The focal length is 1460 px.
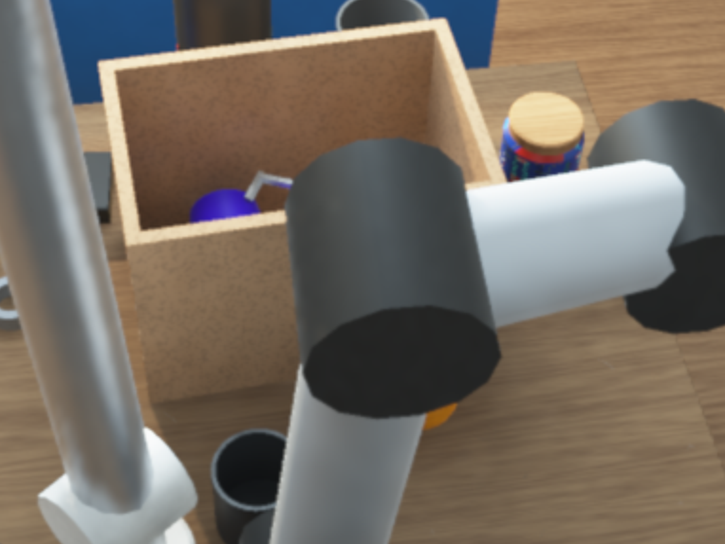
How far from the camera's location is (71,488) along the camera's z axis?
1.035 metres

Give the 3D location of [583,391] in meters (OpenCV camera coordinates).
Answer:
(0.196, 0.106, 1.297)

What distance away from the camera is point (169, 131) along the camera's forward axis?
128.6cm

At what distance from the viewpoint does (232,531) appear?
1166mm

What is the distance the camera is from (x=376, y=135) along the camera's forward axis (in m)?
1.350

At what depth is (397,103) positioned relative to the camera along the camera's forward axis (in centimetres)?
132.1

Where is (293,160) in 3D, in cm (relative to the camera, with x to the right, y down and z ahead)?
(-6.4, -10.4, 135.1)

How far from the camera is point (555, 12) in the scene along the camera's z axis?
258.2 centimetres

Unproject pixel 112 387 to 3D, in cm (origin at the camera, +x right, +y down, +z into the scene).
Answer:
(-15.9, 7.4, 93.9)

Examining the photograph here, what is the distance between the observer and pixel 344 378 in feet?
2.427

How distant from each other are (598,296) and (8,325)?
2.141 feet

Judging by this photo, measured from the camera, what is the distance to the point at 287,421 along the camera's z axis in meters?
1.268

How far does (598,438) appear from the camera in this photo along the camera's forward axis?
1.268m
